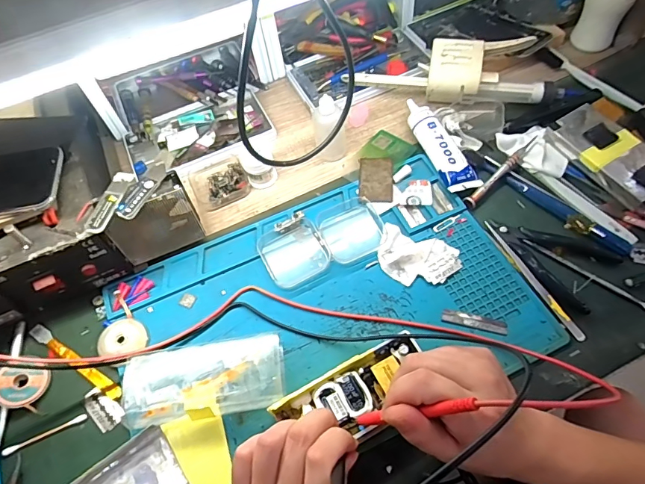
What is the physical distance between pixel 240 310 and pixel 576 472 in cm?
29.9

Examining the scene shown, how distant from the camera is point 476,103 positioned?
0.54 metres

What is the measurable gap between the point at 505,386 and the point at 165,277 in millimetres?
331

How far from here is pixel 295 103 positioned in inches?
22.56

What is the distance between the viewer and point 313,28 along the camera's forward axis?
60.1 centimetres

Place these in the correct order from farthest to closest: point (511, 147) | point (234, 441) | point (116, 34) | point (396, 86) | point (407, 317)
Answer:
point (396, 86), point (511, 147), point (407, 317), point (234, 441), point (116, 34)

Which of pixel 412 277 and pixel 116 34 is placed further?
pixel 412 277

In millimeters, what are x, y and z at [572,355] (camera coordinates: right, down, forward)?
(214, 97, 372)

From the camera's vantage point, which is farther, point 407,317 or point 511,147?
point 511,147

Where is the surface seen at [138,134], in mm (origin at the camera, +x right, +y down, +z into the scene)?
(-233, -136, 548)

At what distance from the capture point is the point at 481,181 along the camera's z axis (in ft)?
1.54

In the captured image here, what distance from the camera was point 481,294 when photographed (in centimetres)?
40.8

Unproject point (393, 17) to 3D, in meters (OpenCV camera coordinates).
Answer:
(0.098, -0.309, 0.597)

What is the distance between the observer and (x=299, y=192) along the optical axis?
1.619ft

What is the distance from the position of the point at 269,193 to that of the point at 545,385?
333 millimetres

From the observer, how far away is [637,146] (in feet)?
1.46

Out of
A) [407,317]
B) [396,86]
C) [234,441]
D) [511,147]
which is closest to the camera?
[234,441]

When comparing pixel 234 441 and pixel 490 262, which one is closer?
pixel 234 441

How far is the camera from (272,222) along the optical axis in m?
0.47

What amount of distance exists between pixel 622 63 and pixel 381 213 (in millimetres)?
395

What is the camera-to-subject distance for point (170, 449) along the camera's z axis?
1.182 feet

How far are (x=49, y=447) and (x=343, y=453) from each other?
264mm

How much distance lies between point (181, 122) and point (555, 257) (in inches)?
18.39
